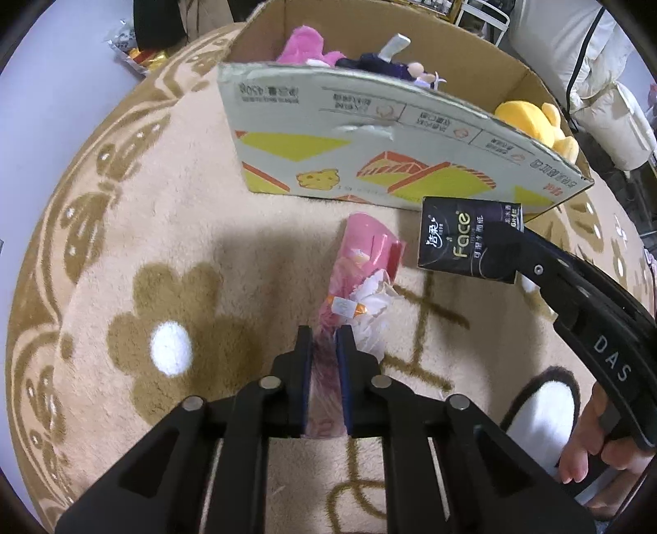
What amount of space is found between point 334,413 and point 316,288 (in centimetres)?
7.8

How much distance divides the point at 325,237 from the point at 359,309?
0.06 meters

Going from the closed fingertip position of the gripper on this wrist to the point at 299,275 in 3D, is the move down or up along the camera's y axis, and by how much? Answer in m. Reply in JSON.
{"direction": "up", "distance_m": 0.030}

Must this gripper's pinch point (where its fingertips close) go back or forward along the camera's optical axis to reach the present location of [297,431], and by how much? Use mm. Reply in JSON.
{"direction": "back", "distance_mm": 65}

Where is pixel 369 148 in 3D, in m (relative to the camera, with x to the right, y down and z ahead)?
(0.022, -0.059, 0.113)

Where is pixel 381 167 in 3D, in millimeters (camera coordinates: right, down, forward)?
(31, -55, 129)

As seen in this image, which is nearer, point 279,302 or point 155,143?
point 279,302

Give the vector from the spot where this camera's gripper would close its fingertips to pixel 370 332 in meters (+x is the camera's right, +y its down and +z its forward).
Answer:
(0.025, 0.001, 0.005)

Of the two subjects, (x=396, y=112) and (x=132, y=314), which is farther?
(x=132, y=314)

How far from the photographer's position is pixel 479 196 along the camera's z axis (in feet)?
0.47

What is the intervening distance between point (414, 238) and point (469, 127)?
10.4 centimetres

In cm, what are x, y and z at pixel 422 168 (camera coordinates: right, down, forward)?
(5.4, -5.5, 12.5)

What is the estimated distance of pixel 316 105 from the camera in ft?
0.28

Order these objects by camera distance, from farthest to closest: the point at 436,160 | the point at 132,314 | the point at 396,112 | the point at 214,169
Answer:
the point at 214,169, the point at 132,314, the point at 436,160, the point at 396,112

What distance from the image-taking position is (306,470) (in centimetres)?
12.6

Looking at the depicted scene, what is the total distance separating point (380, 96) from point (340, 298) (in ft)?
0.33

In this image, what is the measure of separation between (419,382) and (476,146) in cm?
14.9

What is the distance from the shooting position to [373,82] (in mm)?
72

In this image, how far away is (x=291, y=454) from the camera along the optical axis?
129mm

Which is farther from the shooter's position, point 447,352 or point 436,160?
point 447,352

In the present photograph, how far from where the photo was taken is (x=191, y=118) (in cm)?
19.3

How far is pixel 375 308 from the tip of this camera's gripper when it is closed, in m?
0.03

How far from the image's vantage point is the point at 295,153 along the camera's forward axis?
0.394 feet

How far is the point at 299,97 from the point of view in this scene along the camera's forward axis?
0.08 metres

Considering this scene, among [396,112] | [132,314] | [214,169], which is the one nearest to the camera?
[396,112]

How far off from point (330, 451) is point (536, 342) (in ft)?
0.68

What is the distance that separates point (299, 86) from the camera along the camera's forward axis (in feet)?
0.25
